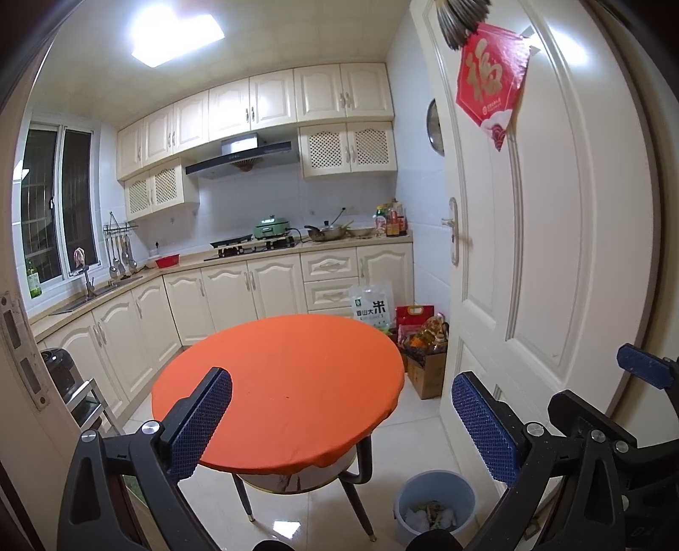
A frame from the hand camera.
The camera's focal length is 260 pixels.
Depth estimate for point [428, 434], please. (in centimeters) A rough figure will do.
About 104 centimeters.
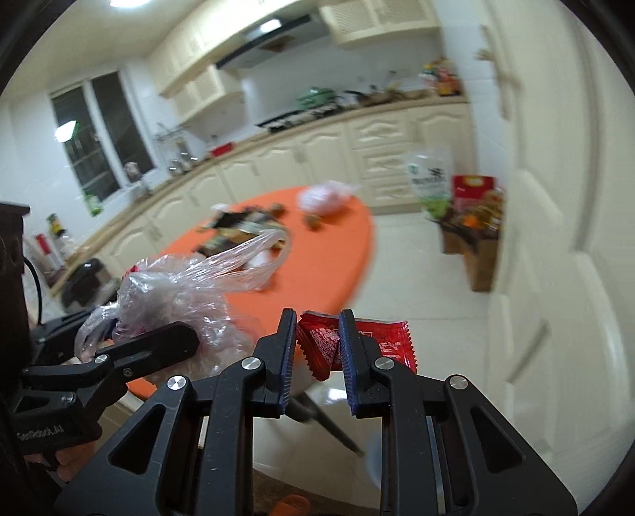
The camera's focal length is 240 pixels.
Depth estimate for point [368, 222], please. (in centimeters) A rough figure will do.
About 33 centimeters.
